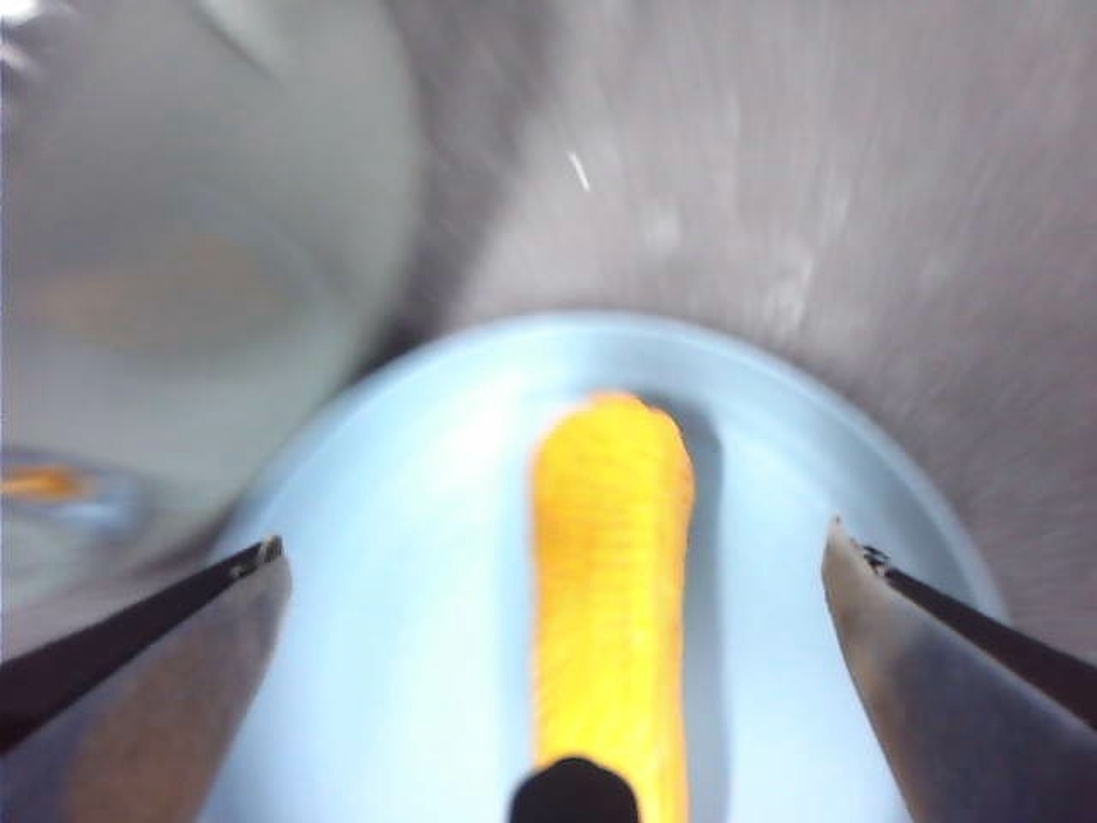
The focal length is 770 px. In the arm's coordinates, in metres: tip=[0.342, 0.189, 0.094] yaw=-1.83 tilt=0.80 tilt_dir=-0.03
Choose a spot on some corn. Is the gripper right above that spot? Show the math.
Corn: at (611, 467)
Spot straight below the gripper: (603, 599)
Offset right in the picture: about 0.002 m
Offset up in the picture: about 0.030 m
Picture right, in the arm's axes = (cos(yaw), sin(yaw)) = (cos(-1.83), sin(-1.83)) = (-0.256, -0.967)
Picture up, in the arm's axes = (-sin(yaw), cos(yaw)) = (0.967, -0.256)
Move = offset right * picture right + offset up * picture up = 0.002 * (-0.256, -0.967) + 0.030 * (0.967, -0.256) = (0.028, -0.010) m
Goal = tip + move = (0.342, 0.189) + (0.028, -0.010) = (0.370, 0.179) m
Length of the move = sqrt(0.028^2 + (-0.010)^2) = 0.030 m
Lined up (within 0.02 m)? 0.030 >= 0.02, so no
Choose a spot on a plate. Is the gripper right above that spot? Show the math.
Plate: at (405, 750)
Spot straight below the gripper: (603, 599)
Offset right in the picture: about -0.013 m
Offset up in the picture: about -0.029 m
Picture right, in the arm's axes = (cos(yaw), sin(yaw)) = (cos(-1.83), sin(-1.83)) = (-0.256, -0.967)
Picture up, in the arm's axes = (-sin(yaw), cos(yaw)) = (0.967, -0.256)
Move = offset right * picture right + offset up * picture up = -0.013 * (-0.256, -0.967) + (-0.029) * (0.967, -0.256) = (-0.025, 0.020) m
Goal = tip + move = (0.342, 0.189) + (-0.025, 0.020) = (0.317, 0.209) m
Length of the move = sqrt((-0.025)^2 + 0.020^2) = 0.032 m
Lined up (within 0.02 m)? 0.032 >= 0.02, so no
